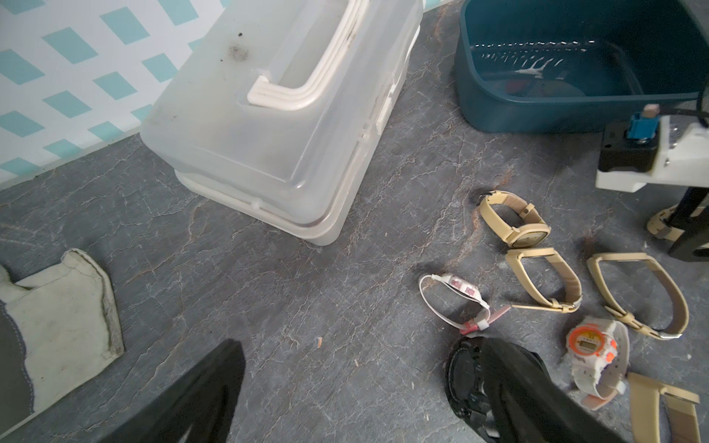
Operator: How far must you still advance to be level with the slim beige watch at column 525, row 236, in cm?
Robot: roughly 13.9 cm
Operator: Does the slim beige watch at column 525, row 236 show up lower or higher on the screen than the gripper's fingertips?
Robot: higher
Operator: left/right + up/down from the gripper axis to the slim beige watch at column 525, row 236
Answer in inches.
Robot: 6.3 in to the right and 1.4 in down
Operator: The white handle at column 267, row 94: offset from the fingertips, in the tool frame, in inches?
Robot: 2.6 in to the left, 3.1 in up and 5.2 in forward
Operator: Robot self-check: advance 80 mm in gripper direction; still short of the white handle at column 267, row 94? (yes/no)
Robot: yes
